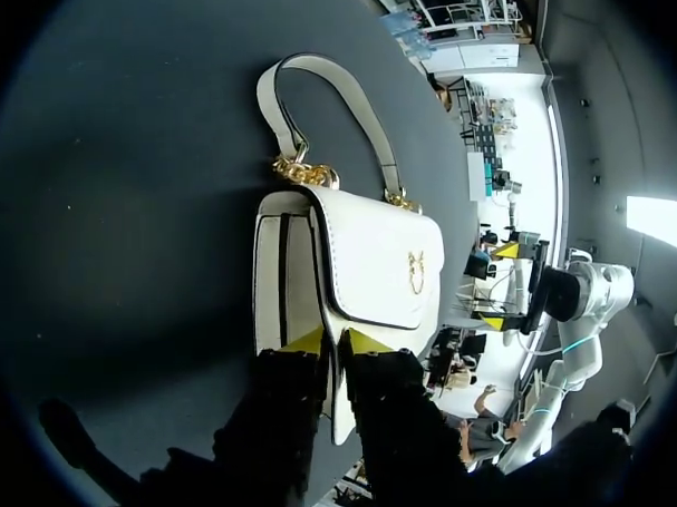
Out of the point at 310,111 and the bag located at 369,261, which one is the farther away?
point at 310,111
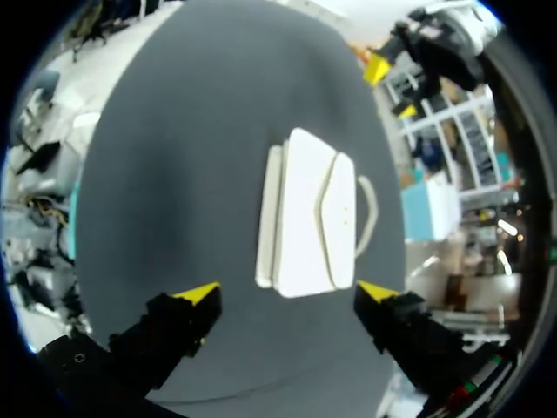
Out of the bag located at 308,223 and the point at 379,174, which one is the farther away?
point at 379,174
